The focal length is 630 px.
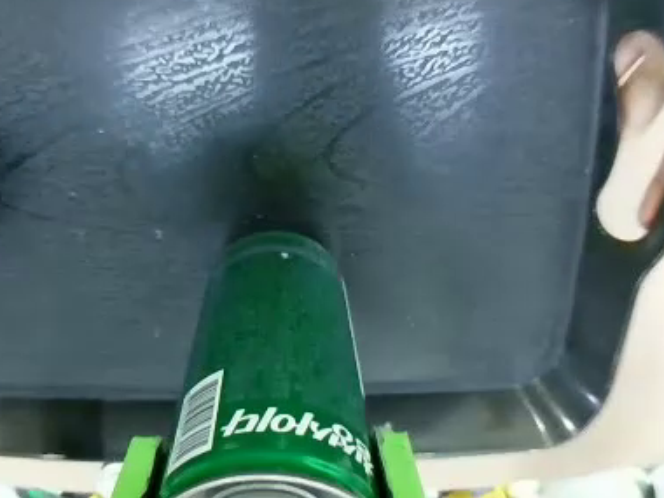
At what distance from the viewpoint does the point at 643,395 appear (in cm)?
53.1

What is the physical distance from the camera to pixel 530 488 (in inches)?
30.30

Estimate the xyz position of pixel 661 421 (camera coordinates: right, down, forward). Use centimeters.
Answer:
(32.5, 16.5, 54.9)

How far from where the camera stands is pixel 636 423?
548mm

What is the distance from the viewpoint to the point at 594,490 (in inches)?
28.46

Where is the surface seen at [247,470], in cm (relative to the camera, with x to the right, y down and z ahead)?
(-1.4, 3.9, 10.6)

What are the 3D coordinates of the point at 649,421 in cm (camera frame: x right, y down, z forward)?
(30.9, 16.3, 54.7)

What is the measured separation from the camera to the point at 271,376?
136 mm

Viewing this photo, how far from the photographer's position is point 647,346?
0.504 m

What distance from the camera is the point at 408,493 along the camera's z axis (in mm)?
111

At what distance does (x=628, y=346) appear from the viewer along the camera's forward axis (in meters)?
0.503

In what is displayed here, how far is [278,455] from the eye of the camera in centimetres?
10.9
